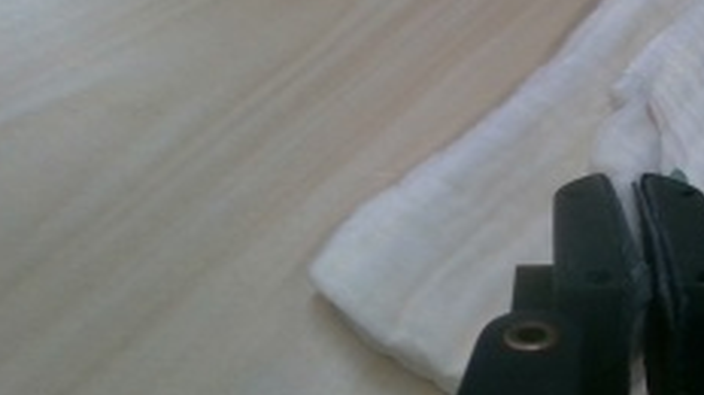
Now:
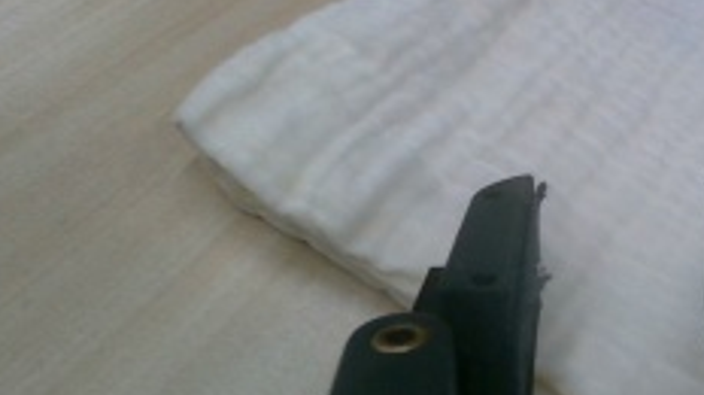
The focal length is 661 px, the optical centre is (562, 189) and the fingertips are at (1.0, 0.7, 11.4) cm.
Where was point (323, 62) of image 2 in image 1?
[422, 202]
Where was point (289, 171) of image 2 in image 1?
[394, 304]
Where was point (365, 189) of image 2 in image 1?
[460, 314]
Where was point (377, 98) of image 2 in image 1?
[472, 230]
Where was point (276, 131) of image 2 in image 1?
[382, 269]
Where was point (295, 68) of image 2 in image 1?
[399, 211]
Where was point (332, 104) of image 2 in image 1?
[431, 240]
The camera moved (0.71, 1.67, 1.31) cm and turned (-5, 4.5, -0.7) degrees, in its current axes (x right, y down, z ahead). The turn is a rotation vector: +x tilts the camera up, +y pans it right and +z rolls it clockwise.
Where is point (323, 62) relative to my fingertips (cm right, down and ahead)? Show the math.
Same point in image 1: (422, 202)
Lens distortion: small
Without the rotation = (422, 202) rotated by (5, -4.5, 0.7) degrees = (367, 142)
Disparity in y = 142 - 62 = 80 px
Pixels from centre = 142 - 189 = -47 px
Depth = (focal length × move down - pixels from centre × move ahead) / disparity = (661 × 1.67 - (-47) × 1.31) / 80 = (1103.87 - (-61.57)) / 80 = 1165.44 / 80 = 14.6 cm
Right of the camera = (x - centre x) × depth / focal length = (323 - 562) × 14.6 / 661 = -5.3 cm
Down from the camera = (y - centre y) × depth / focal length = (62 - 189) × 14.6 / 661 = -2.8 cm
Offset = (right, down, depth) - fingertips = (-5.3, -2.8, 14.6) - (1.0, 0.7, 11.4) = (-6.3, -3.5, 3.2) cm
Would the fingertips close on that exact spot? no
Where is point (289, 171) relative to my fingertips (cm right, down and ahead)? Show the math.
Same point in image 1: (394, 304)
Lens distortion: small
Without the rotation = (394, 304) rotated by (5, -4.5, 0.7) degrees = (339, 245)
Disparity in y = 245 - 171 = 74 px
Pixels from centre = 245 - 189 = 56 px
Depth = (focal length × move down - pixels from centre × move ahead) / disparity = (661 × 1.67 - 56 × 1.31) / 74 = (1103.87 - 73.36) / 74 = 1030.51 / 74 = 13.9 cm
Right of the camera = (x - centre x) × depth / focal length = (289 - 562) × 13.9 / 661 = -5.7 cm
Down from the camera = (y - centre y) × depth / focal length = (171 - 189) × 13.9 / 661 = -0.4 cm
Offset = (right, down, depth) - fingertips = (-5.7, -0.4, 13.9) - (1.0, 0.7, 11.4) = (-6.7, -1.1, 2.5) cm
Would the fingertips close on that exact spot? no
